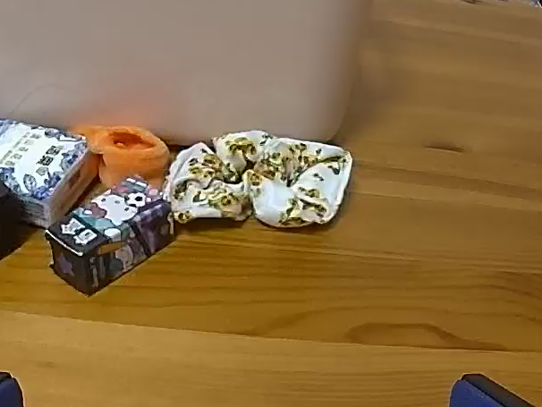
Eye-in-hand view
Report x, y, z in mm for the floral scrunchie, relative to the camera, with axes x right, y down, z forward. (9, -20, 301)
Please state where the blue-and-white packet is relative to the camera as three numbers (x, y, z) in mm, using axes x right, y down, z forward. (-100, -31, 297)
